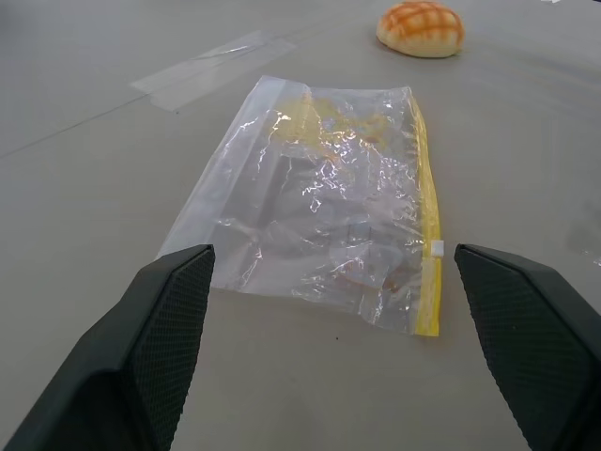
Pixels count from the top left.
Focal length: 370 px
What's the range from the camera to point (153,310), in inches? approx. 2.6 in
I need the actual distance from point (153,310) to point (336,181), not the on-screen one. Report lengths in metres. approx. 0.188 m
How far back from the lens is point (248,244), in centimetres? approx. 19.8 cm
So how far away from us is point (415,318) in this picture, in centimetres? approx. 17.1 cm
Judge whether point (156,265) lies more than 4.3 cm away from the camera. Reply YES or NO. YES
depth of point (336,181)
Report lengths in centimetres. approx. 24.0 cm
